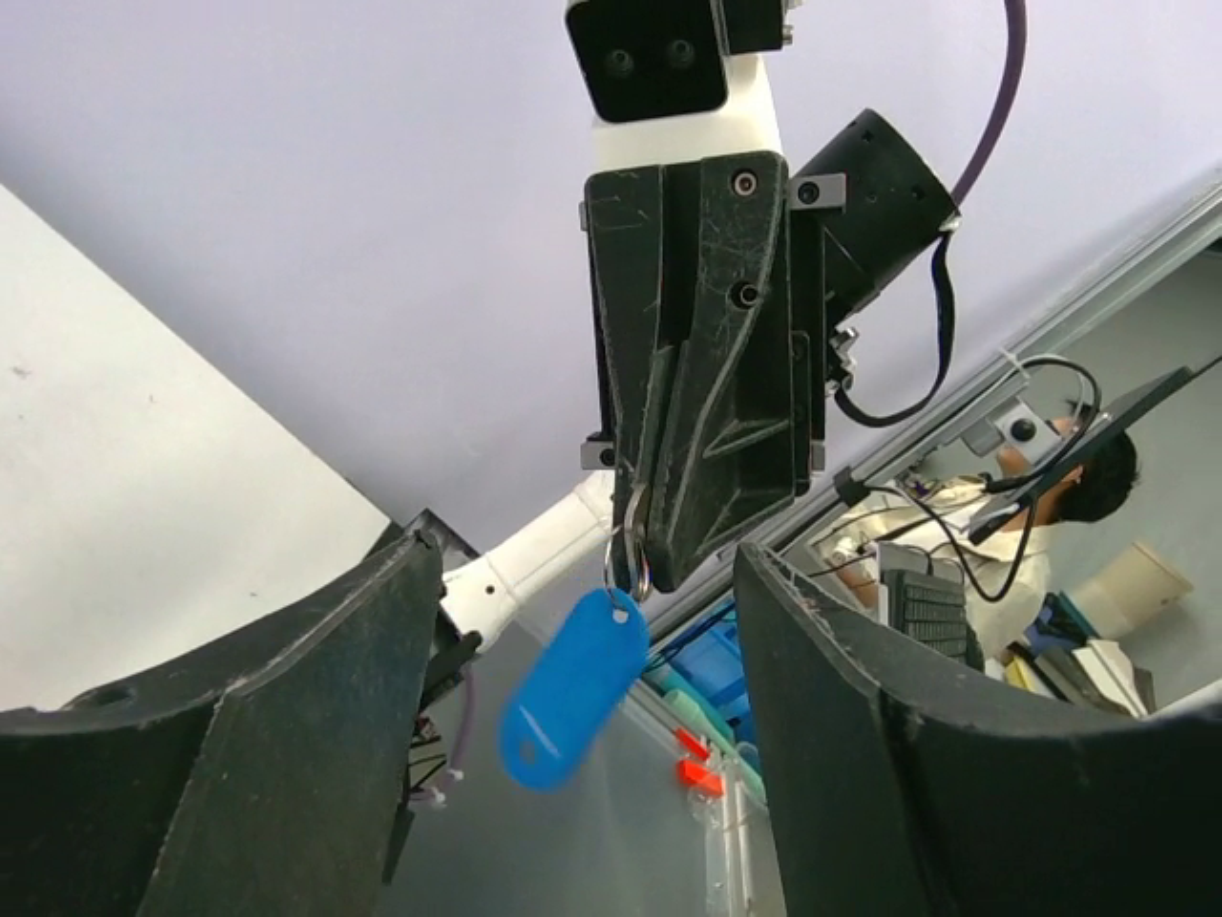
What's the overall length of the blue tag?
about 0.041 m
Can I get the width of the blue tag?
about 0.017 m
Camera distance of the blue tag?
about 0.146 m
